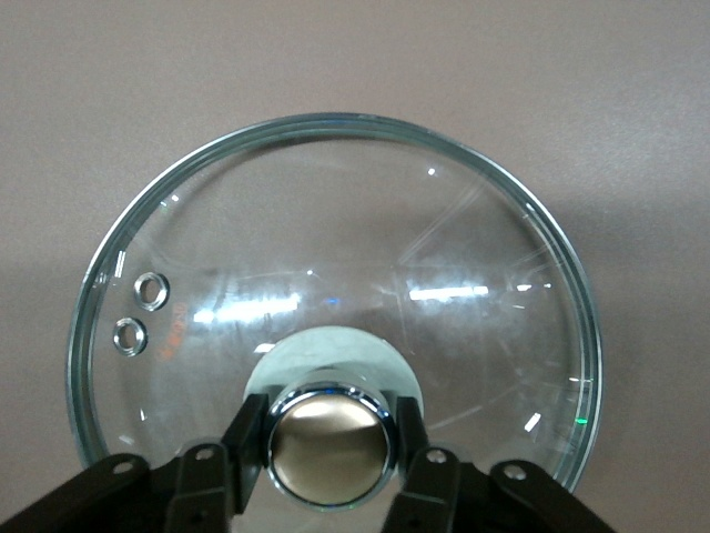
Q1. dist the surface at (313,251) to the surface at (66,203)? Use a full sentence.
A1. A straight line from the surface at (313,251) to the surface at (66,203) would be 124 mm long.

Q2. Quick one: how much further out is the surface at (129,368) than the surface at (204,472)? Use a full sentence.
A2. In this image, the surface at (129,368) is behind the surface at (204,472) by roughly 104 mm.

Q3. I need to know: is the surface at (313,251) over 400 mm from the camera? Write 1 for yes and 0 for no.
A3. 0

